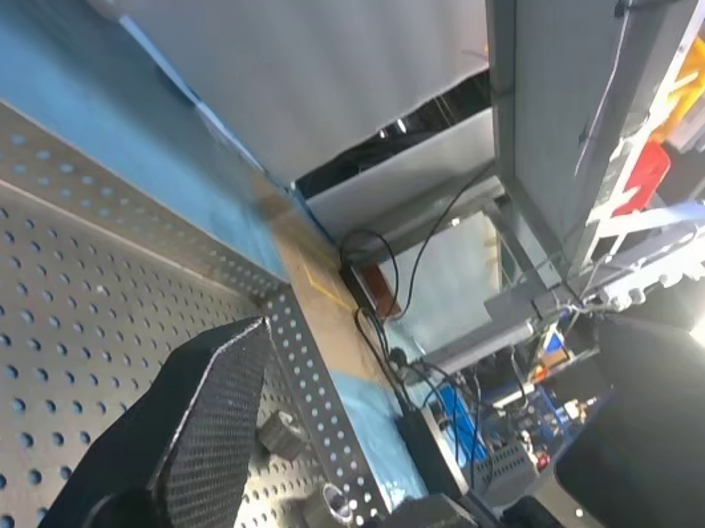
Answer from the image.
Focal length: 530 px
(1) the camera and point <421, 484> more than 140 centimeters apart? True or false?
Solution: false
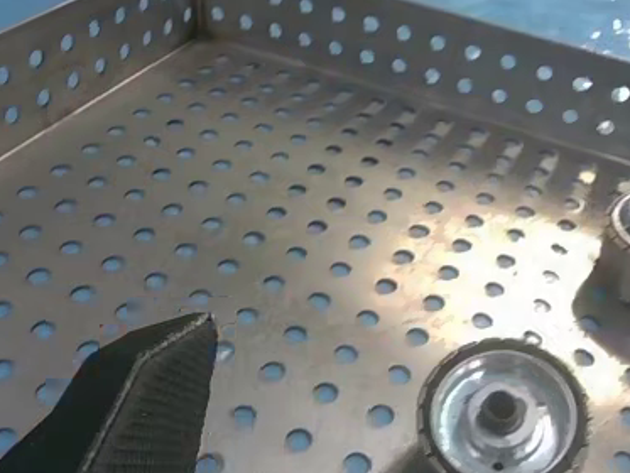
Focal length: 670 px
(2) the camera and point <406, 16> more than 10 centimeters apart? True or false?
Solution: true
